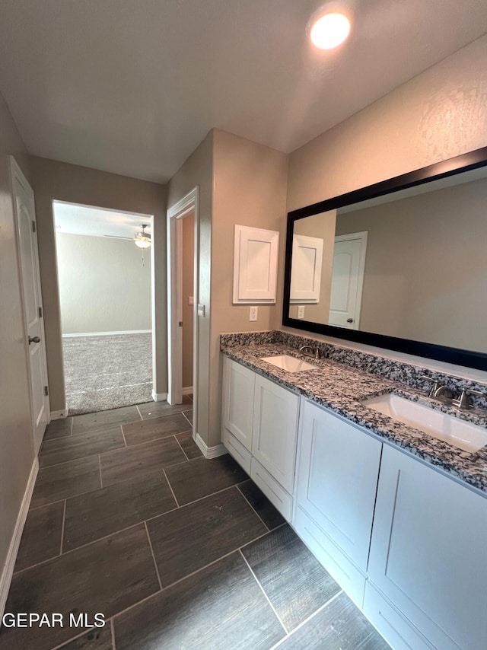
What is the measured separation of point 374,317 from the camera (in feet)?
5.26

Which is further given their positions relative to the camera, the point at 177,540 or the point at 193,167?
the point at 193,167

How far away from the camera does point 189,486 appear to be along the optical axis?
1.84m

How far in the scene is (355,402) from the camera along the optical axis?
1198 mm

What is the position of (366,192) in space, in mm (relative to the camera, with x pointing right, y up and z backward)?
(731, 785, -1586)

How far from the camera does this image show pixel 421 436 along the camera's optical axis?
0.92m

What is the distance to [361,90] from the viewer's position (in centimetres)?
144

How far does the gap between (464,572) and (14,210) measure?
270 centimetres

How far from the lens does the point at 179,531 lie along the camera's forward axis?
1492 millimetres

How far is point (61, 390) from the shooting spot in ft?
8.77

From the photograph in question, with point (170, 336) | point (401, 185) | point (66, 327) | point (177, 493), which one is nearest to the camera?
point (401, 185)

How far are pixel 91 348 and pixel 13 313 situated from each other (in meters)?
4.09

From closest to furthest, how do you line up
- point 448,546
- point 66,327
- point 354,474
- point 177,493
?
point 448,546 < point 354,474 < point 177,493 < point 66,327

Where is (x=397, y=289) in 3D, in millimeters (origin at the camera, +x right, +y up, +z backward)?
(859, 197, -1487)

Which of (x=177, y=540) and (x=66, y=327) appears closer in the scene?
(x=177, y=540)

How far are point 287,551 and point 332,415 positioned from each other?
827mm

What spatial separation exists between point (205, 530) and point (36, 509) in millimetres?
1046

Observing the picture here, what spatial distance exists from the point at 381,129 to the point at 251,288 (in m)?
1.24

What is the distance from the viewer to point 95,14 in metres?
1.07

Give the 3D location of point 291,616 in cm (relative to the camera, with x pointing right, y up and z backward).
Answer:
(20, -123, -113)

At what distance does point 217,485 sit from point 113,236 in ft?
19.8

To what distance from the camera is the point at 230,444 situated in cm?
209

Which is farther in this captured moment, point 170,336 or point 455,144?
point 170,336
